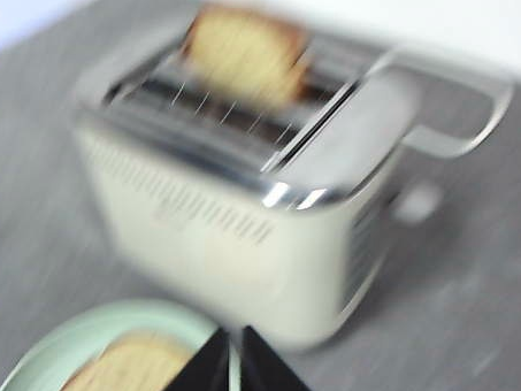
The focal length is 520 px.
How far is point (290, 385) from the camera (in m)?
0.091
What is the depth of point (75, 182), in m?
0.606
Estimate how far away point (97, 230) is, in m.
0.550
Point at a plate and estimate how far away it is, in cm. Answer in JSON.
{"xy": [45, 368], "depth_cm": 42.4}
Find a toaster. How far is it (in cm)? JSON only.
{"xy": [258, 213], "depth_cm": 32.4}
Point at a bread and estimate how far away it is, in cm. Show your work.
Pixel: (244, 53)
Endpoints: (233, 96), (260, 13)
Size in the image = √((260 − 233)² + (96 − 13)²) = 87 px
True size ≈ 6.1 cm
Depth = focal length × true size ÷ size in the image = 520 × 6.1 ÷ 87 = 36.5 cm
